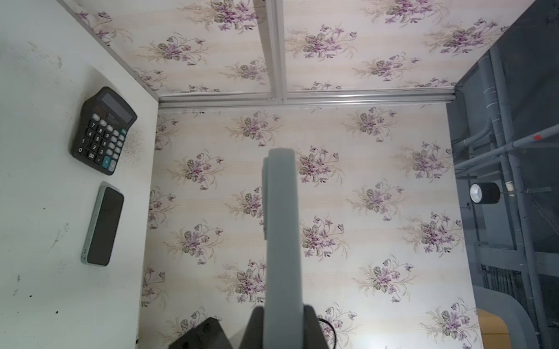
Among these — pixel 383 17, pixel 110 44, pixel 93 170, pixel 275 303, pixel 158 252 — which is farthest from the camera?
pixel 158 252

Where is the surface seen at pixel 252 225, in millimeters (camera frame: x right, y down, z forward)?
(-84, 148, 860)

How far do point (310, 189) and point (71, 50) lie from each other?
660 millimetres

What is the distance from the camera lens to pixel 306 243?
33.37 inches

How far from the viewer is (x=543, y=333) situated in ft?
6.509

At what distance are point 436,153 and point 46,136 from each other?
98.4 centimetres

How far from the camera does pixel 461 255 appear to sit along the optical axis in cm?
82.7

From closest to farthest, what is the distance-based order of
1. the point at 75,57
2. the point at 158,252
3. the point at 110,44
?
the point at 75,57 < the point at 110,44 < the point at 158,252

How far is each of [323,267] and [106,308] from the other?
55.1 cm

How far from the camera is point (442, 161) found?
0.872 m

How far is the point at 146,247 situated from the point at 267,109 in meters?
0.553

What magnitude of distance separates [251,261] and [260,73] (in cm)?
52.6

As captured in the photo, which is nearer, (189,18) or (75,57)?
(75,57)

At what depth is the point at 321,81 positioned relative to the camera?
2.727 ft

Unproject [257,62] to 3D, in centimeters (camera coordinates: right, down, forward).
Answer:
(-6.2, -29.0, 74.8)

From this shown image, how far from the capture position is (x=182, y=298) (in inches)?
32.66

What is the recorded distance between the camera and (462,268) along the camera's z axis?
82.0cm

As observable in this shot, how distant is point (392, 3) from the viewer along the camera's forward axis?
1.861ft

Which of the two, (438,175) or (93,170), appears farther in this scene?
(438,175)

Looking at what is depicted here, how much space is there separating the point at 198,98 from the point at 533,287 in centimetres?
263.9

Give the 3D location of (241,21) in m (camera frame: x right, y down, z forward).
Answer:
(-0.087, -0.326, 0.611)

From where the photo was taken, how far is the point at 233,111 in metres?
0.917

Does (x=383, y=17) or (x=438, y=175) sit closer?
(x=383, y=17)
